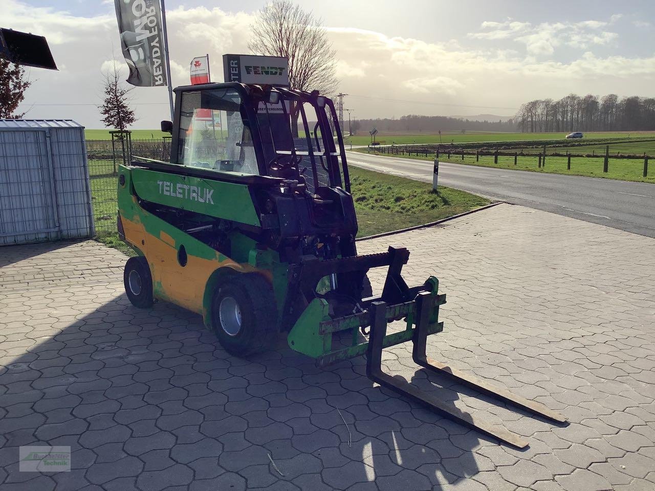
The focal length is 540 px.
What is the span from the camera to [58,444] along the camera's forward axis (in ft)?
12.6

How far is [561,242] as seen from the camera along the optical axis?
35.8 ft

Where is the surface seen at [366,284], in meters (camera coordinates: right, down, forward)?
(0.40, 0.40, 5.56)

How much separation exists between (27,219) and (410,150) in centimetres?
5353

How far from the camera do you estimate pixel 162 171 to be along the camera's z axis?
6219 mm

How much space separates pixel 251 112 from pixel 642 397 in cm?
429

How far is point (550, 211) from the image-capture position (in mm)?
14406

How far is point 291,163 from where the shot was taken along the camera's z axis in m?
5.29

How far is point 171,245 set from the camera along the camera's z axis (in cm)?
607

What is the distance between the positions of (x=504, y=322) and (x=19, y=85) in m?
22.3

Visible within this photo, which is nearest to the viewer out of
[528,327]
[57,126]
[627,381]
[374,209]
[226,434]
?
[226,434]

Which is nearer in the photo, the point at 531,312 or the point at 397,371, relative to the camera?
the point at 397,371

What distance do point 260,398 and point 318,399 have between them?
1.59 feet

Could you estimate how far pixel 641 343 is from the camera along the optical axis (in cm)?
580

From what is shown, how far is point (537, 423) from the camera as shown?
421 cm

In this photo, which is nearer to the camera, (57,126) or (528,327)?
(528,327)

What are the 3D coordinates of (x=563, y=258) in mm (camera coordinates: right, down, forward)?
(4207, 223, 9680)

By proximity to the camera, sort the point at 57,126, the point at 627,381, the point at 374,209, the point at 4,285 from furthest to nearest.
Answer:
the point at 374,209
the point at 57,126
the point at 4,285
the point at 627,381

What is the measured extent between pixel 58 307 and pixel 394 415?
189 inches

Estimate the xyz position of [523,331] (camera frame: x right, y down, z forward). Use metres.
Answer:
(2.24, 0.98, 6.19)

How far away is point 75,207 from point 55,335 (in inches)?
233

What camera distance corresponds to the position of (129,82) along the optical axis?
12688mm
